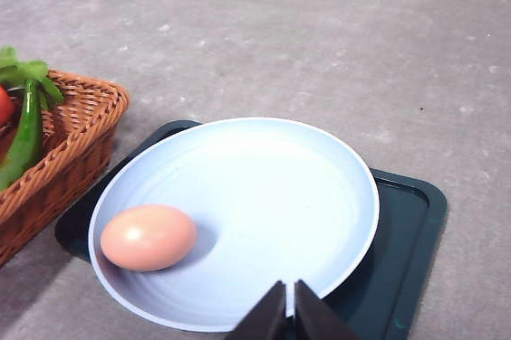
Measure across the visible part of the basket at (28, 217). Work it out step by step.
Actual size ≈ 14.6 cm
Opposite edges: (23, 244), (95, 80)
Size in the image = √((95 - 23)² + (244 - 80)²) = 179 px
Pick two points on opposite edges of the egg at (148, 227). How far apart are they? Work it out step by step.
Actual size ≈ 4.3 cm
Opposite edges: (148, 204), (148, 270)
Size in the image = 270 - 204 = 66 px
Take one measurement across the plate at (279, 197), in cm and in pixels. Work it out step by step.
Actual size ≈ 19.2 cm
Opposite edges: (95, 270), (370, 172)
Size in the image = √((370 - 95)² + (270 - 172)²) = 292 px
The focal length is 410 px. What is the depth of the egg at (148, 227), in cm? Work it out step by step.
Distance from the camera = focal length · actual size / size in the image = 410 · 4.3 / 66 = 26.7 cm
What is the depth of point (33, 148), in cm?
33.9
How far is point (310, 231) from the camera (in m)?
0.291
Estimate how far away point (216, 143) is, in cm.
35.0
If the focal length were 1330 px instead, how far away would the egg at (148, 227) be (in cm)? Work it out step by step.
Distance from the camera = focal length · actual size / size in the image = 1330 · 4.3 / 66 = 86.7 cm
